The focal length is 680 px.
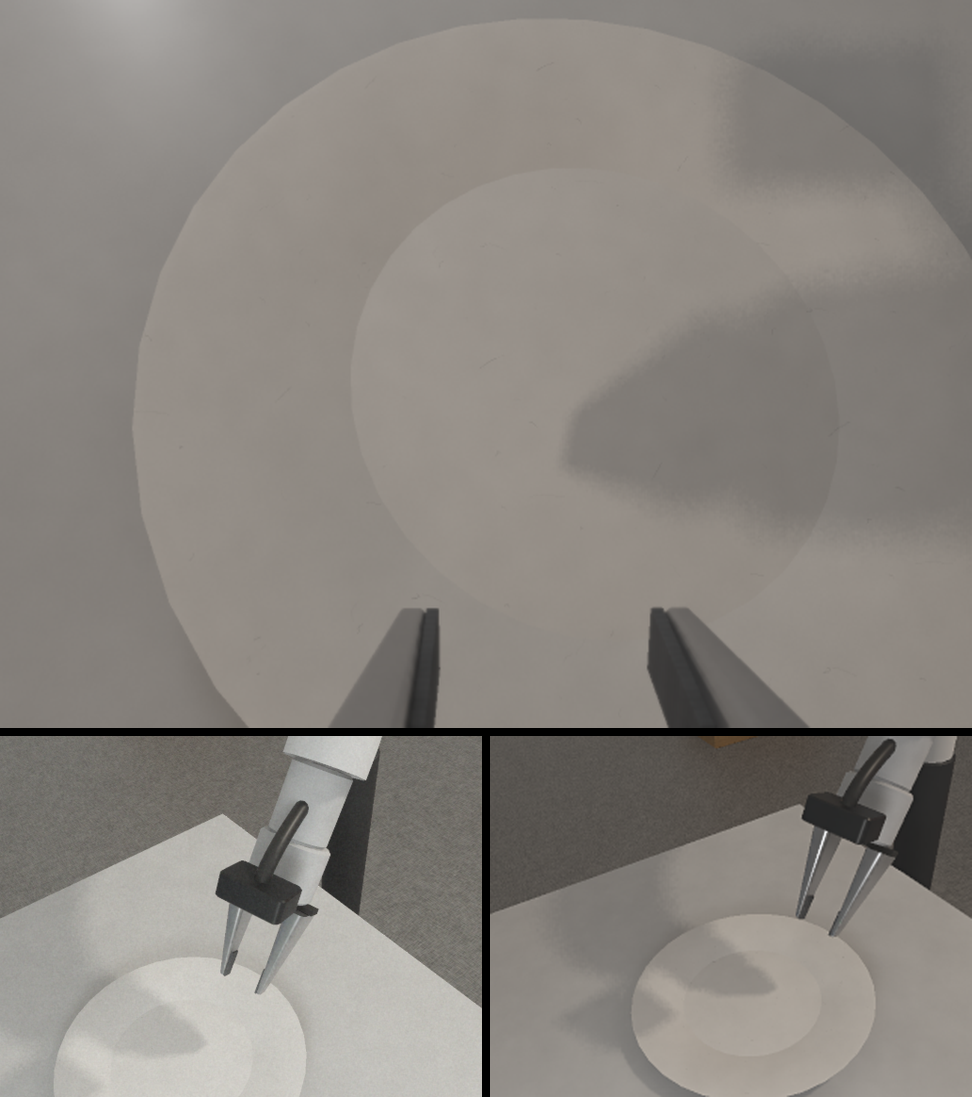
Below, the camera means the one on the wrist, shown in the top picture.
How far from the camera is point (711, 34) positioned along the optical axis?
268 mm

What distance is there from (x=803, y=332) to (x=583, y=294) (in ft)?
0.239

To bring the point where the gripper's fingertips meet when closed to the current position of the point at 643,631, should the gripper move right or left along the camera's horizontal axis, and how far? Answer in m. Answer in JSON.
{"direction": "right", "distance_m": 0.032}

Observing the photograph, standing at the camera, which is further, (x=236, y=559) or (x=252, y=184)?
(x=252, y=184)

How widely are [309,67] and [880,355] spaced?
21.5cm

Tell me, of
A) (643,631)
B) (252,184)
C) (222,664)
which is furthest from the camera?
(252,184)

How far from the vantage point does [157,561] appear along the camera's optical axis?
0.165m

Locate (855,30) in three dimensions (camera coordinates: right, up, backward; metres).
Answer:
(0.151, 0.136, -0.278)

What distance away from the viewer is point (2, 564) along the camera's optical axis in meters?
0.175

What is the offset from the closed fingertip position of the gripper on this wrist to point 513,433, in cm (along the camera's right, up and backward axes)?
(-0.2, 2.6, -8.3)

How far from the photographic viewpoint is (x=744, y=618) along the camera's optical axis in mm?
185

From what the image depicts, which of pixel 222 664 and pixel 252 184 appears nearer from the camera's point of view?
pixel 222 664

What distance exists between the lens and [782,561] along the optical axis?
0.634 ft

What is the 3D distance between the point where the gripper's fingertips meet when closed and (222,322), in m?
0.127

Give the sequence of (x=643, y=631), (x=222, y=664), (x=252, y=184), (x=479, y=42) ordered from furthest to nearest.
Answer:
(x=479, y=42) > (x=252, y=184) > (x=643, y=631) > (x=222, y=664)

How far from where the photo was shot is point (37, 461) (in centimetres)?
18.5

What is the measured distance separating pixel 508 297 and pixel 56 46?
0.179 m

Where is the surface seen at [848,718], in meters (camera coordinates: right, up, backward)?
(0.092, -0.090, -0.172)

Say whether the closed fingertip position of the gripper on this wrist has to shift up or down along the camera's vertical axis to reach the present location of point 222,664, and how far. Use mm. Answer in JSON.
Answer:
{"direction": "down", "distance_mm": 24}

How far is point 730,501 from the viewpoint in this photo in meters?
0.198

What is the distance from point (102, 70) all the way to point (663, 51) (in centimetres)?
19.5

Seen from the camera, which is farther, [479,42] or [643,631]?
[479,42]

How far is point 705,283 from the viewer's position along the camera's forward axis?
223mm

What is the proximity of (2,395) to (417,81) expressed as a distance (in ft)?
0.516

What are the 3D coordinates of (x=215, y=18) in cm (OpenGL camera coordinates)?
(-9.7, 12.4, -24.5)

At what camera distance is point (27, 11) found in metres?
0.237

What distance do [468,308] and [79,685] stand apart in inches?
5.57
